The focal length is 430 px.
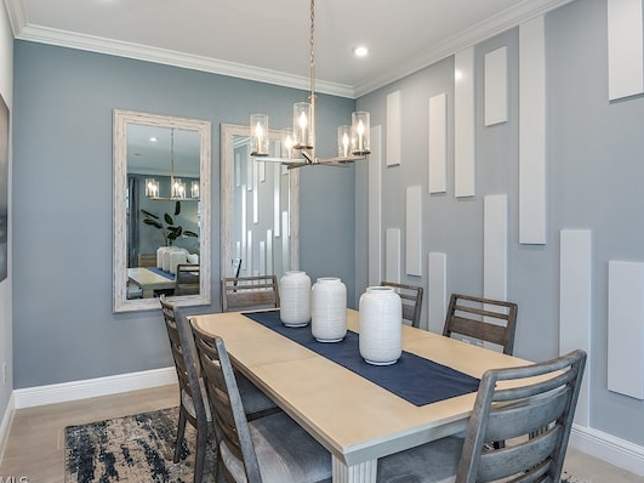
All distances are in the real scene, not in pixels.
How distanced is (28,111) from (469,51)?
3.24 m

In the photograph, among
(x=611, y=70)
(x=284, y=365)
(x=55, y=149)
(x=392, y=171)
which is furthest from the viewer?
(x=392, y=171)

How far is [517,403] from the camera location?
1175mm

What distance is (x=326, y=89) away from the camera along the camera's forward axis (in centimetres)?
436

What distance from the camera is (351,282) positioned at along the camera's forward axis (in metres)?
4.57

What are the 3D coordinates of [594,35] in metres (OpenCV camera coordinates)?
(1.55, -1.17, 2.42)

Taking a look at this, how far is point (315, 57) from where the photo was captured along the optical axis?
3644 millimetres

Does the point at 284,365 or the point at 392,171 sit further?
the point at 392,171

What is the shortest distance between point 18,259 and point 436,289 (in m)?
3.12

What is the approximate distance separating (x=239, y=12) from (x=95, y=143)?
1.51 meters

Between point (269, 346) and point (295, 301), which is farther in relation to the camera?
point (295, 301)

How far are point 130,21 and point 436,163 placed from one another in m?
2.47

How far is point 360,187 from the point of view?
4495mm

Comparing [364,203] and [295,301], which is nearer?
[295,301]

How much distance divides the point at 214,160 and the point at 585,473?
3418 millimetres

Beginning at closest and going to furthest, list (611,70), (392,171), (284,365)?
(284,365)
(611,70)
(392,171)

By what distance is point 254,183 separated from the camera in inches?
157

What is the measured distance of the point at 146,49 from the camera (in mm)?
3482

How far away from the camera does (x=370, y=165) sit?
4.30 m

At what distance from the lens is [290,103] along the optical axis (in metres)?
4.17

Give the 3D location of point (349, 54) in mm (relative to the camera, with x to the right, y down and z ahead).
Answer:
(232, -1545, 3564)

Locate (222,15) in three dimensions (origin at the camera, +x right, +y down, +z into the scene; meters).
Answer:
(-0.67, -1.52, 2.93)

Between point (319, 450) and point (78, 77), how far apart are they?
128 inches
